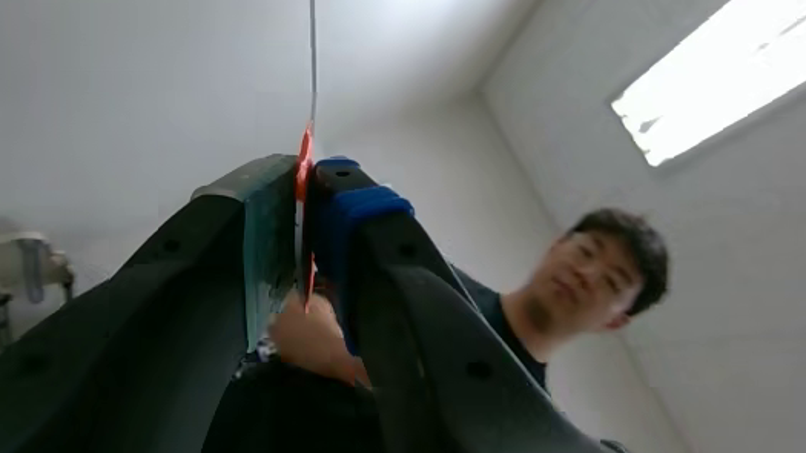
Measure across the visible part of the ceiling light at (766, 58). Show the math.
Physical span ≈ 25.0 cm
Endpoints: (723, 7), (793, 89)
Span in pixels = √((793 − 723)² + (89 − 7)²) = 108 px
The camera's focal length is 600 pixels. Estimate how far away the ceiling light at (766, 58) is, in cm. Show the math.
Depth = focal length × physical span / span in pixels = 600 × 25.0 / 108 = 138.9 cm
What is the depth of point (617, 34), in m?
1.792
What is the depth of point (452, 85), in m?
2.409
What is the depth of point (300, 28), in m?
1.595
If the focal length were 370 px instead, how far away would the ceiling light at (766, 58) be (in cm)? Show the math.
Depth = focal length × physical span / span in pixels = 370 × 25.0 / 108 = 85.6 cm
